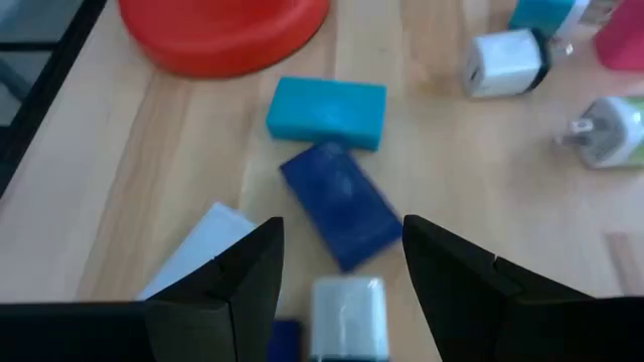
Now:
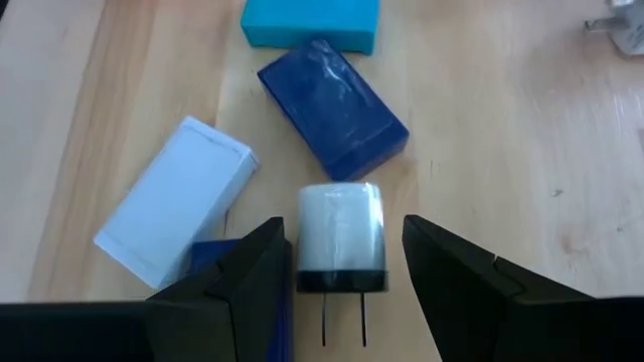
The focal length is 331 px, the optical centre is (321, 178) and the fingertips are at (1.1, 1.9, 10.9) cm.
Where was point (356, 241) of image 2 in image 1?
[361, 331]
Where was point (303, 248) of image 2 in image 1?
[315, 336]
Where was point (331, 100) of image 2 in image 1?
[342, 197]
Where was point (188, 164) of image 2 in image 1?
[214, 247]
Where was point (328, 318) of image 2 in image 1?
out of view
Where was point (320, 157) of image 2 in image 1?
[331, 248]
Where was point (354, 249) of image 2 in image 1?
[359, 338]
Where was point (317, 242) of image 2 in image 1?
[327, 330]
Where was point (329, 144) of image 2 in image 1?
[339, 236]
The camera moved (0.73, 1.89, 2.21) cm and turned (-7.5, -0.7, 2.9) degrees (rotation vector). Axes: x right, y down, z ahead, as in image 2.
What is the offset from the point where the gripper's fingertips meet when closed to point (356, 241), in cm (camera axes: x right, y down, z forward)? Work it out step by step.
Same point in image 1: (361, 331)
Lens distortion: small
With the camera's turn undone = (361, 331) rotated by (7.5, 0.7, -2.9) degrees = (369, 279)
Shift in y = 279 - 241 = 38 px
Pixels from centre = 279 - 178 = 101 px
Depth = (focal length * move down - pixels from centre * move ahead) / shift = (331 * 1.89 - 101 * 2.21) / 38 = (625.59 - 223.21) / 38 = 402.38 / 38 = 10.6 cm
Right of the camera = (x - centre x) * depth / focal length = (356 - 321) * 10.6 / 331 = 1.1 cm
Down from the camera = (y - centre y) * depth / focal length = (241 - 178) * 10.6 / 331 = 2.0 cm
From the fingertips = (right, down, depth) - fingertips = (1.1, 2.0, 10.6) - (1.1, 1.9, 10.9) = (0.0, 0.1, -0.3) cm
Between the fingers? yes
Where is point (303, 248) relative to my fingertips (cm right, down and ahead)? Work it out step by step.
Same point in image 1: (315, 336)
Lens distortion: small
With the camera's turn undone = (315, 336) rotated by (7.5, 0.7, -2.9) degrees = (326, 286)
Shift in y = 286 - 248 = 38 px
Pixels from centre = 286 - 178 = 108 px
Depth = (focal length * move down - pixels from centre * move ahead) / shift = (331 * 1.89 - 108 * 2.21) / 38 = (625.59 - 238.68) / 38 = 386.91 / 38 = 10.2 cm
Right of the camera = (x - centre x) * depth / focal length = (303 - 321) * 10.2 / 331 = -0.6 cm
Down from the camera = (y - centre y) * depth / focal length = (248 - 178) * 10.2 / 331 = 2.2 cm
From the fingertips = (right, down, depth) - fingertips = (-0.6, 2.2, 10.2) - (1.1, 1.9, 10.9) = (-1.7, 0.3, -0.7) cm
Between the fingers? yes
